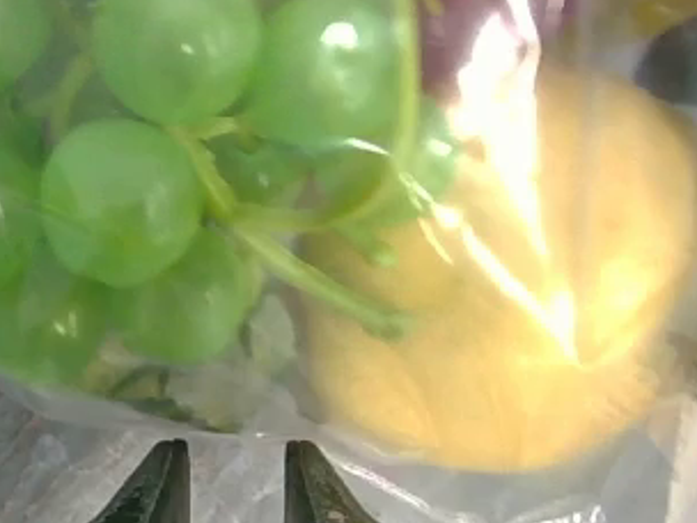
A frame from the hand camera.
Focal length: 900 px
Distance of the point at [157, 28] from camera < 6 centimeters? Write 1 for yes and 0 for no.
0
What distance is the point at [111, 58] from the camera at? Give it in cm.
Approximately 9.3 centimeters.
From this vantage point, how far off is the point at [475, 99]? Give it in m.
About 0.113 meters.
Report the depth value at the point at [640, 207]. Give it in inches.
The depth is 4.8 inches.
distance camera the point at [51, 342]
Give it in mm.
101 millimeters or so.
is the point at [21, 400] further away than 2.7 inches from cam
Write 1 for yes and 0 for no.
1
